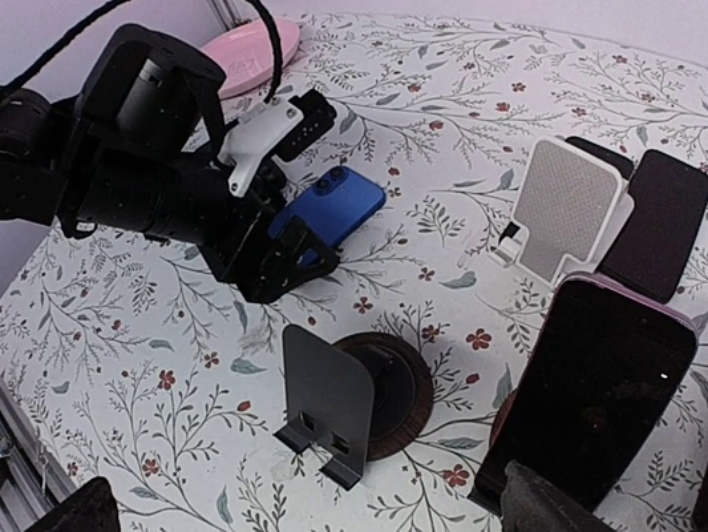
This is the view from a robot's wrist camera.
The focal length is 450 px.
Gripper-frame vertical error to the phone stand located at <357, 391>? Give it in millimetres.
down: 70 mm

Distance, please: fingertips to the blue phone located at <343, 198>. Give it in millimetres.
330 mm

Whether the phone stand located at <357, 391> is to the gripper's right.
yes

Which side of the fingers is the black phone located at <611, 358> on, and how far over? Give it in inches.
right: 5.2 in

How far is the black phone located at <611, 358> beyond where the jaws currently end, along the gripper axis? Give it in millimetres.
69 mm

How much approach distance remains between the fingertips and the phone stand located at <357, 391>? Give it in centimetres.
12.3 cm

